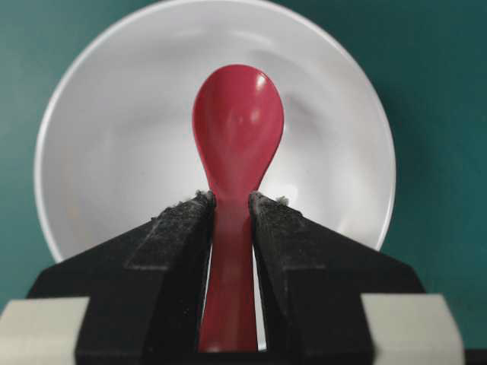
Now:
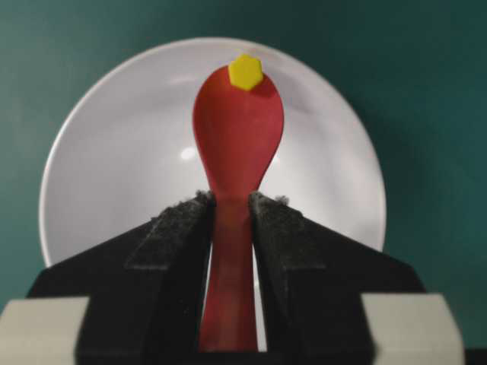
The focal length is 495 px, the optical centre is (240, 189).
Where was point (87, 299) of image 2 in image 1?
on the gripper
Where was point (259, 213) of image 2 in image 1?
on the gripper
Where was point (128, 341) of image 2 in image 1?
on the gripper
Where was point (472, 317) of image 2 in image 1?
[470, 310]
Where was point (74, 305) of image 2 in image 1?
on the gripper
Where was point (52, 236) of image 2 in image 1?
[48, 185]
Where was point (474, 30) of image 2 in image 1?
out of view
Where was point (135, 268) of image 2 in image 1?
on the gripper
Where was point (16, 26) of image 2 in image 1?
out of view
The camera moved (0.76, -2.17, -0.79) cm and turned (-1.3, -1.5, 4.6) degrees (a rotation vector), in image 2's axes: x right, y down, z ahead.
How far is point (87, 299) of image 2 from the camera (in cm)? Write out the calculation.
Same point in image 1: it moves with the camera, so can't triangulate
Depth ≈ 7.8 cm
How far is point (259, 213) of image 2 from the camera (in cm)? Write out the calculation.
Same point in image 1: it moves with the camera, so can't triangulate
Depth ≈ 12.6 cm
